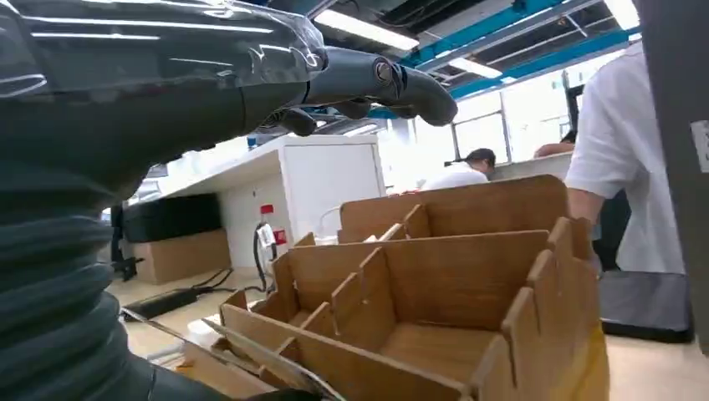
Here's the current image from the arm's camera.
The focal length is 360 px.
- the spot at pixel column 508, row 172 depth value: 2.66m
